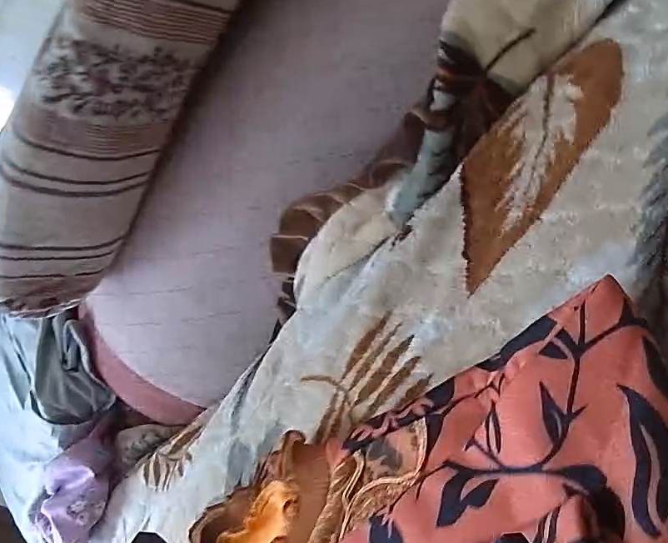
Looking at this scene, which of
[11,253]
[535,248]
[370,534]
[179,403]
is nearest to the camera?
[370,534]

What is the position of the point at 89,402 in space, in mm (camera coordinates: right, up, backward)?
(-320, -158, -598)

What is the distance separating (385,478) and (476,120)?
0.220m

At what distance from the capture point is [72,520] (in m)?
0.558

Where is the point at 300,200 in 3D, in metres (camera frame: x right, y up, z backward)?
(-0.024, 0.053, -0.378)

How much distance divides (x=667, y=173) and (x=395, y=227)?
197mm

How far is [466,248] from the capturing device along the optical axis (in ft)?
0.924

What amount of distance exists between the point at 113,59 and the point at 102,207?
143 mm

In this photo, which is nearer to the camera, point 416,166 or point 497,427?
point 497,427

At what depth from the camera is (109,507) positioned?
590 millimetres

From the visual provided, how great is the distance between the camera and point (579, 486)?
0.443 ft

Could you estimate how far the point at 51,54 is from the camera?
295 mm

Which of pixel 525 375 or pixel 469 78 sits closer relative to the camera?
pixel 525 375

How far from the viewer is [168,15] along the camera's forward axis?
307 millimetres

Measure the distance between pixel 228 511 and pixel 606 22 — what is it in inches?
16.64

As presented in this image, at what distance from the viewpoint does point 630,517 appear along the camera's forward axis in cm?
11.6

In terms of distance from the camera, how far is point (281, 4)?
0.361 metres

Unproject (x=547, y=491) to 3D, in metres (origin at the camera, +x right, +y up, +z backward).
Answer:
(0.070, -0.068, -0.143)

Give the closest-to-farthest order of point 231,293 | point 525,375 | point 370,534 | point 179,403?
point 525,375 < point 370,534 < point 231,293 < point 179,403

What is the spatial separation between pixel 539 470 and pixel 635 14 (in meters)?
0.271

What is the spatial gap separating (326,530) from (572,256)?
0.182 meters

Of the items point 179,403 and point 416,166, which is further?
point 179,403

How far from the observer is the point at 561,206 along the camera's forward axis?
233 mm
